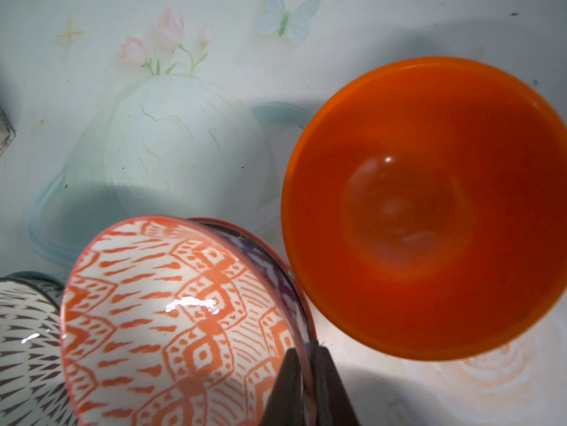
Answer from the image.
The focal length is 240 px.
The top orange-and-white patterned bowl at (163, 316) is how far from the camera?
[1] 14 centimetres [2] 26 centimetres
[1] 14 centimetres
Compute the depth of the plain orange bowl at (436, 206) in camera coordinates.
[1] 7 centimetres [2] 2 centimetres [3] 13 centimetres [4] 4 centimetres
[3] 13 centimetres
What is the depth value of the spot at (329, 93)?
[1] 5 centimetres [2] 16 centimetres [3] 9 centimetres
[2] 16 centimetres
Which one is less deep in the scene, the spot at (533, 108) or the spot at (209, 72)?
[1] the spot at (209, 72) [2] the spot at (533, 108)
[2] the spot at (533, 108)
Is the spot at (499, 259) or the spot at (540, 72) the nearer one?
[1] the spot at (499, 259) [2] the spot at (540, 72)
[1] the spot at (499, 259)
